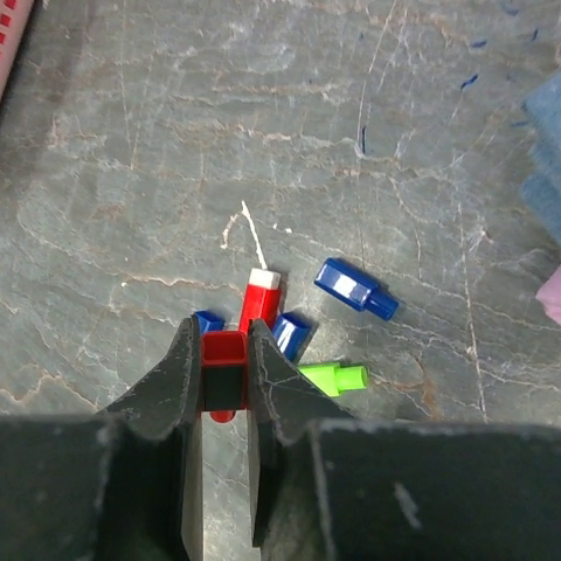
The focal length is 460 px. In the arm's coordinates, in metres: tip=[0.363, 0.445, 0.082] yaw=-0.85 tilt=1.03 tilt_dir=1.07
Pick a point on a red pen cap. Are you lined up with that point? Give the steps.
Red pen cap: pixel (224, 351)
Where the gripper would land if it went straight down: (291, 325)
Offset right in the picture ≈ 0.012 m (measured in the arm's xy plane; from this camera angle, the point appears left of the landing spot)
Offset up in the picture ≈ -0.004 m
Picture right, in the arm's axes = (cos(yaw), sin(yaw)) = (cos(-0.85), sin(-0.85)) = (0.660, -0.751)
Picture up, in the arm's axes = (-sin(yaw), cos(yaw)) = (0.751, 0.660)
Move = offset right * picture right + offset up * picture up = 0.012 * (0.660, -0.751) + (-0.004) * (0.751, 0.660) = (0.005, -0.012) m
Goal = tip + move = (0.363, 0.445) + (0.005, -0.012) = (0.368, 0.433) m
Length of the move = sqrt(0.005^2 + (-0.012)^2) = 0.013 m
Lined up (within 0.02 m)? 0.013 < 0.02, so yes
